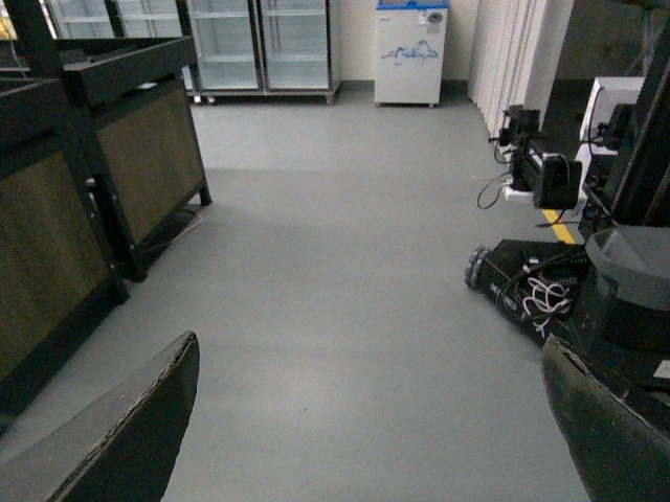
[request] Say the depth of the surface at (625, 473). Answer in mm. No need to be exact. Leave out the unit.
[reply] 74
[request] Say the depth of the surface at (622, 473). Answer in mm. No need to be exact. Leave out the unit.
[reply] 75
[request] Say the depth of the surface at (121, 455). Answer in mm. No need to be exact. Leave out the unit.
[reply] 70
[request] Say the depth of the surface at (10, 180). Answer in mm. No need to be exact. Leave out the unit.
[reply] 1000
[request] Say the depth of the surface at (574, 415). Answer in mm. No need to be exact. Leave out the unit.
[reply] 87
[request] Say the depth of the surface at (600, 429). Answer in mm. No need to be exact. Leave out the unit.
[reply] 80
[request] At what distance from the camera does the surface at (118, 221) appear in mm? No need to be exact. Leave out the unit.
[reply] 1338
